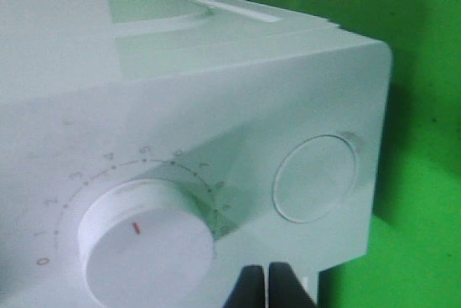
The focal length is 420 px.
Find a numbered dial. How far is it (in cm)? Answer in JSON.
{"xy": [144, 245], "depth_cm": 11.4}
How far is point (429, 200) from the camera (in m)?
0.161
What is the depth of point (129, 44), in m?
0.142
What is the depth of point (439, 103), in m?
0.147
